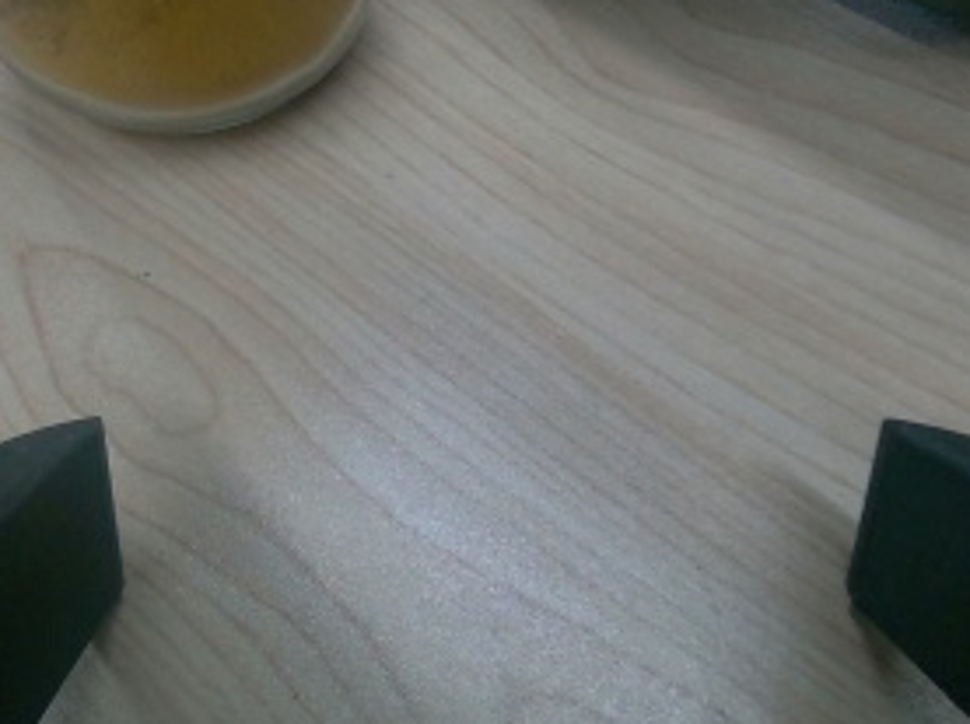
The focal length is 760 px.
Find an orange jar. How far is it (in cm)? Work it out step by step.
Position in the image: (173, 54)
Edge pixels: (1, 54), (341, 54)
Span in pixels = 341 − 1 = 340 px
Physical span ≈ 4.8 cm
Distance = focal length × physical span / span in pixels = 760 × 4.8 / 340 = 10.7 cm
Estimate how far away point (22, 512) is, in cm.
6.2
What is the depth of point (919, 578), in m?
0.07
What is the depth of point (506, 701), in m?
0.08
